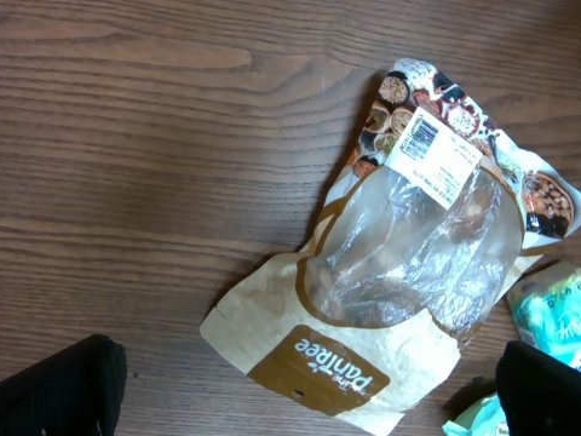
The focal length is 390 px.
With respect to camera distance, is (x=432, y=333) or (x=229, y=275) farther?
(x=229, y=275)

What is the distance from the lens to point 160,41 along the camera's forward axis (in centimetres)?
25.0

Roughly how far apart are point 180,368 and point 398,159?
0.645ft

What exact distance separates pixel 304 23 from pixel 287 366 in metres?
0.216

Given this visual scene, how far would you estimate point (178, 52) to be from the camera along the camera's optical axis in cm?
25.2

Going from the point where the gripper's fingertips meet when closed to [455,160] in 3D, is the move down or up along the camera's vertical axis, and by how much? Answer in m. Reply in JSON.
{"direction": "up", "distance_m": 0.066}

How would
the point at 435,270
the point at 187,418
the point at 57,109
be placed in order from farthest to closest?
1. the point at 187,418
2. the point at 57,109
3. the point at 435,270

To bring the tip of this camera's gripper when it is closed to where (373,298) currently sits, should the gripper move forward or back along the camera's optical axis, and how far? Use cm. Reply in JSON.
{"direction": "forward", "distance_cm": 12.4}

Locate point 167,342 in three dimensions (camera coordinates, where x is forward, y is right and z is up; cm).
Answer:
(26.6, -8.2, -8.3)

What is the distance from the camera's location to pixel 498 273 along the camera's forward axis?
0.745 ft

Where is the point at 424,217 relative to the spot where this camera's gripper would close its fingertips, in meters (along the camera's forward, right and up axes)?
(0.121, 0.071, 0.034)

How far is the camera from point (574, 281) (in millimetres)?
253

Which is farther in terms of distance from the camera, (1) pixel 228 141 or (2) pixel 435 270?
(1) pixel 228 141

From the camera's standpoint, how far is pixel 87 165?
25.4cm

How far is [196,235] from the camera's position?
26.1cm

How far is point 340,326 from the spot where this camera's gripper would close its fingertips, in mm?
131

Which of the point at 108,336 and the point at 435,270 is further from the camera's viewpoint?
the point at 108,336

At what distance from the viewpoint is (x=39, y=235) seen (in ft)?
0.840

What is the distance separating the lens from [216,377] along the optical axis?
0.269m

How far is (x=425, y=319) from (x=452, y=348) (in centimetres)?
2.5

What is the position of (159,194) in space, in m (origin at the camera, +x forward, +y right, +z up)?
(0.258, -0.084, 0.015)

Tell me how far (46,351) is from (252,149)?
7.44 inches

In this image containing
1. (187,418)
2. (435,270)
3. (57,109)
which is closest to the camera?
(435,270)

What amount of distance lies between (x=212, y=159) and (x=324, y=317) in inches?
4.84

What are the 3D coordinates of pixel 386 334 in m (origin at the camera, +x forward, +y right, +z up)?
(0.219, 0.055, -0.066)

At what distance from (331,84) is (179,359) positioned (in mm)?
209

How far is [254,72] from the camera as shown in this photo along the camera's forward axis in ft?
0.836
